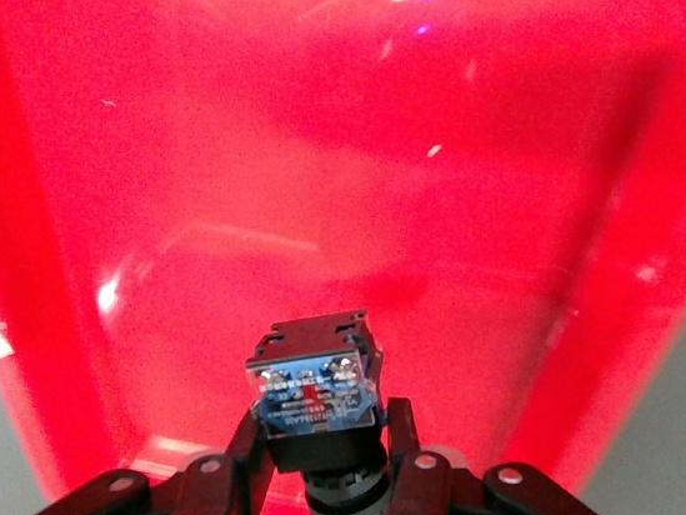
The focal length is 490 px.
**Question:** Which is closest to the camera between point (141, 436) and the button @ (315, 390)?
**Answer:** button @ (315, 390)

**Question:** Range to point (243, 59) in millimetres?
**Answer:** 156

**Question:** Depth to point (645, 140), please. [millimetres]
**Answer:** 144

